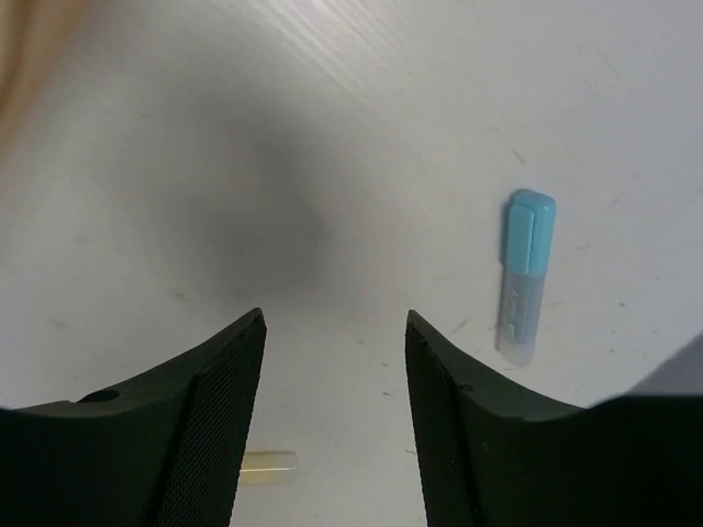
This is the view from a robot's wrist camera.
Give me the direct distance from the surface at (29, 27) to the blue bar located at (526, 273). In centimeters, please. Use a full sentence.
Measured in 3D, the distance from the surface at (29, 27) to the blue bar located at (526, 273) is 26.3 centimeters.
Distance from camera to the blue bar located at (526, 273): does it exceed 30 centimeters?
no
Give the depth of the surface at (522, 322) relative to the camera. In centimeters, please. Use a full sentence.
The camera sees the surface at (522, 322) at a depth of 28.3 centimeters.
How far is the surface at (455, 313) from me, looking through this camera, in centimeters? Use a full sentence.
The z-distance from the camera to the surface at (455, 313) is 27.4 centimeters.
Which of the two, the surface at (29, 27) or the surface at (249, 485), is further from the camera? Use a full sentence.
For the surface at (29, 27) versus the surface at (249, 485), the deeper object is the surface at (249, 485).
